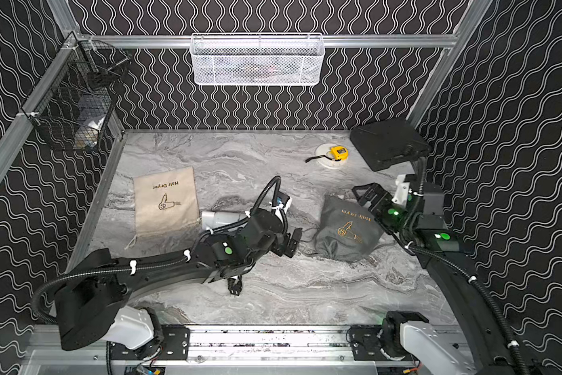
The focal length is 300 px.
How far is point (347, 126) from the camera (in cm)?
125.5
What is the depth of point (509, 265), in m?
0.758
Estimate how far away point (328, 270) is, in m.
0.877
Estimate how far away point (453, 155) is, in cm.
97.7
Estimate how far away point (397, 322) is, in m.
0.663
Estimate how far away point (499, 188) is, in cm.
78.8
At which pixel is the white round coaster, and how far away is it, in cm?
(324, 149), 116.8 cm
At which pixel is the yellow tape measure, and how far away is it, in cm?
(340, 153), 112.6 cm
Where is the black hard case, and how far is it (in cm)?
(378, 144), 113.2 cm
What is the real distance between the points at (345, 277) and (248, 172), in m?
0.465
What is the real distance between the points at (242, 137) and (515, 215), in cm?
85.7
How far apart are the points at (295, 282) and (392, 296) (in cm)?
26.6
